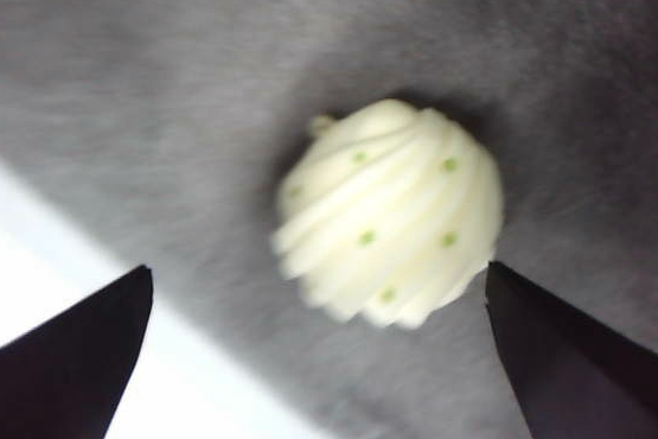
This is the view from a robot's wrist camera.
left or right of the gripper, the ridged bun?
Answer: right
Wrist camera view: which way, up or down, to aim the gripper at the ridged bun?
Answer: up
